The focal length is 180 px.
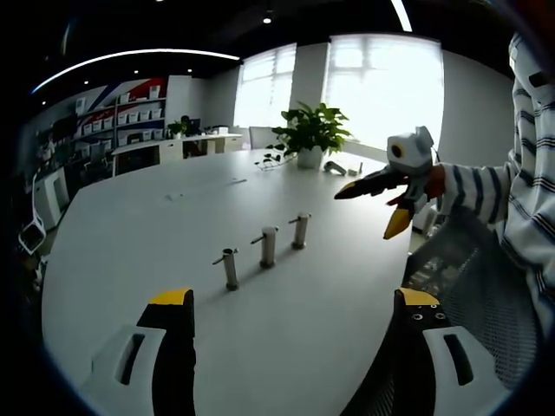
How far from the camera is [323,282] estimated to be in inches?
10.21

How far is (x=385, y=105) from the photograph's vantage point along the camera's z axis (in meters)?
1.876

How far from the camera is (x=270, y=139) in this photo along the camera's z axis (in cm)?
184.0

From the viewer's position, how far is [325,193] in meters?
0.618

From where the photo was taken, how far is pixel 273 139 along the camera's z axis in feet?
6.141

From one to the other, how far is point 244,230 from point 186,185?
0.357 meters

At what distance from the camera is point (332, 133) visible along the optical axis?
856mm

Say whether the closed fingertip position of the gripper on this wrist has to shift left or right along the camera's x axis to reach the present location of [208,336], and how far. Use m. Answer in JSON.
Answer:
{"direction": "left", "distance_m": 0.096}

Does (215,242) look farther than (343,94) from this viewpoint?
No

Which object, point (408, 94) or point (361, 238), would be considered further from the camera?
point (408, 94)

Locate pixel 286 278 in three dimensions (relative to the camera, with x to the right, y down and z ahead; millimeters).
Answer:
(-3, 104, 261)

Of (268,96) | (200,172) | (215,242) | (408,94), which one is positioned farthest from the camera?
(268,96)

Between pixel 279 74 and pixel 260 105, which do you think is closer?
pixel 279 74

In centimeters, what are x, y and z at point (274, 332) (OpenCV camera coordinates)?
(-1.7, 14.3, 17.7)

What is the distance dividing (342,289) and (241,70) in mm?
4916

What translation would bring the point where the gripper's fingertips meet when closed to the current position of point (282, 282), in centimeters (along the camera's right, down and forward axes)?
(-1.3, 4.8, 13.9)

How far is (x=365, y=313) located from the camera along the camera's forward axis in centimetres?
20.6

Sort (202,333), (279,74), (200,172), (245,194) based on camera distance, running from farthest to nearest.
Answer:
1. (279,74)
2. (200,172)
3. (245,194)
4. (202,333)

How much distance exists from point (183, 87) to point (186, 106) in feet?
2.025

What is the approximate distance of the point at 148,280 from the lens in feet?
0.662

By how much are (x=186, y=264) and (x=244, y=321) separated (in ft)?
0.453

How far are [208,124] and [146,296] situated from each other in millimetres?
5720

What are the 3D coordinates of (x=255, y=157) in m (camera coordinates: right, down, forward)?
(-0.213, -0.336, 1.113)

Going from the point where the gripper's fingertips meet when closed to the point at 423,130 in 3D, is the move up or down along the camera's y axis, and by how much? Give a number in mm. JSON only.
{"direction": "up", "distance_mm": 185}

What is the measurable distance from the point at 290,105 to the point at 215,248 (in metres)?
3.103

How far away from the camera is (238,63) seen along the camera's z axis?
3343mm

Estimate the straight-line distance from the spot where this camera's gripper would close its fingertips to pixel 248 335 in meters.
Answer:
0.113
